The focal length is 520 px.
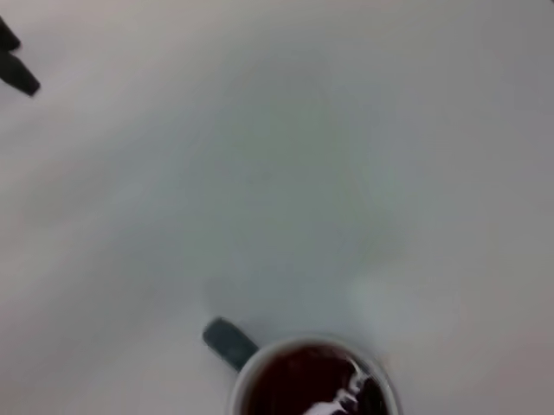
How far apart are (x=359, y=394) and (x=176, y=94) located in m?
0.274

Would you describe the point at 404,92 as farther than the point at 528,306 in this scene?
Yes

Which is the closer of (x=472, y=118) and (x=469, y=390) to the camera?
(x=469, y=390)

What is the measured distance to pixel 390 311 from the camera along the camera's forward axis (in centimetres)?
34.1

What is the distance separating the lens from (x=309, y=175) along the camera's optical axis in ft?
1.253

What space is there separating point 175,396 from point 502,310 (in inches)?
8.43

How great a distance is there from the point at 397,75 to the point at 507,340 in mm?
206

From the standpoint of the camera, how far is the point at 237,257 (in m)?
0.365

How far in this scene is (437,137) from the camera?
1.254 feet

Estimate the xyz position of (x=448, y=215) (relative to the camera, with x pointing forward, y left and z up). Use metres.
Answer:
(0.360, -0.114, -0.005)

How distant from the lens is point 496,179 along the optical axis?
14.41 inches

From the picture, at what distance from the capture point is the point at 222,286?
0.359 meters

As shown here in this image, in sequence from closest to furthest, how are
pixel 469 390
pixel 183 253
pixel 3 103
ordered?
pixel 469 390
pixel 183 253
pixel 3 103

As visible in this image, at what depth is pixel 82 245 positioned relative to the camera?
14.98 inches

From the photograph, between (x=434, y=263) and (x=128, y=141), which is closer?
(x=434, y=263)

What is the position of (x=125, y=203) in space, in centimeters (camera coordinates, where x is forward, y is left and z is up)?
(38.9, 11.7, 0.4)

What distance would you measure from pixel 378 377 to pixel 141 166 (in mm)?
241

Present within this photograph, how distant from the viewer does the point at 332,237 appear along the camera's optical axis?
0.363 m

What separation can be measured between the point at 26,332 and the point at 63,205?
9.4cm

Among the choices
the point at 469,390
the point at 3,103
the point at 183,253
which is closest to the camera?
the point at 469,390

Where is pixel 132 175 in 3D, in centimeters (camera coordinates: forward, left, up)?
(39.7, 11.4, 2.6)

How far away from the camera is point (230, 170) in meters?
0.390

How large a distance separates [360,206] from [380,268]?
47 mm
